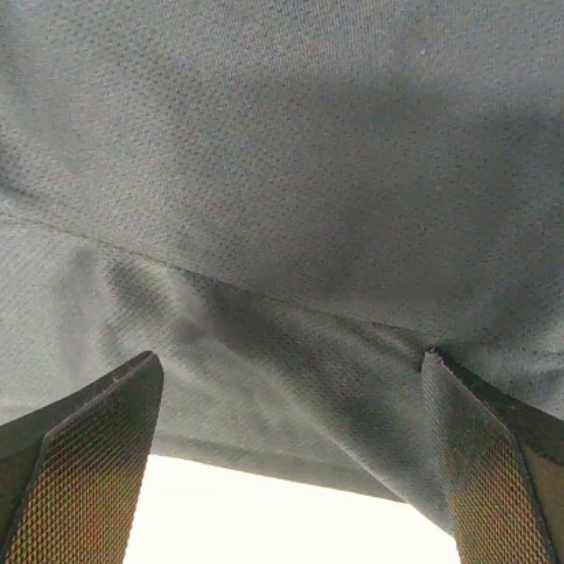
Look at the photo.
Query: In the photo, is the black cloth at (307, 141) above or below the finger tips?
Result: Above
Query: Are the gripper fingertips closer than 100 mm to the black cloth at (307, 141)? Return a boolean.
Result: True
